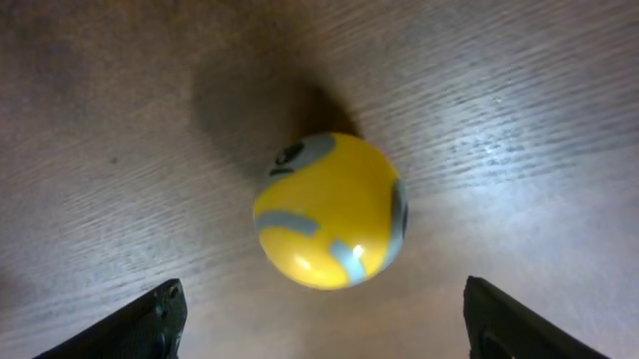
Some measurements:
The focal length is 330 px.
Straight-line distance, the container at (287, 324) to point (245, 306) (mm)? Container not found
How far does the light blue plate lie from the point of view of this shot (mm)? Not in the image
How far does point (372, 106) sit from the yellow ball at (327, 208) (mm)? 56
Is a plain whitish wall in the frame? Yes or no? No
